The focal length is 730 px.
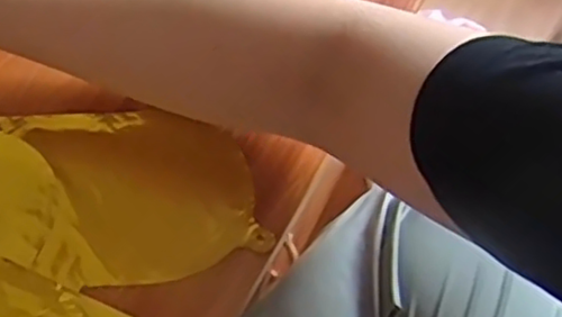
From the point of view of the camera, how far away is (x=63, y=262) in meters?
0.397

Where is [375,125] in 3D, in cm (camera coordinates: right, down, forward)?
(4.3, -1.6, 36.0)

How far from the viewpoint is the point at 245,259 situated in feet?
1.370

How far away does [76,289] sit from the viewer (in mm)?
392

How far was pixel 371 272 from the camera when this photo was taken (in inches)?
25.12

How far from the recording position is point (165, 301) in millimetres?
394

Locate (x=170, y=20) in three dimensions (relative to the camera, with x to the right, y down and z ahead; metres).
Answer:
(-0.058, -0.072, 0.379)

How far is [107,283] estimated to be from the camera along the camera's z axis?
1.315 feet

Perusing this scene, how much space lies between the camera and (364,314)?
2.051 feet

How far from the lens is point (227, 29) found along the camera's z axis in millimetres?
369

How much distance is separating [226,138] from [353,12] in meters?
0.122

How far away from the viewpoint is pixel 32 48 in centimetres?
41.0

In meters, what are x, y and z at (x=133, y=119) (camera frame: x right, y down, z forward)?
(-0.092, -0.024, 0.449)
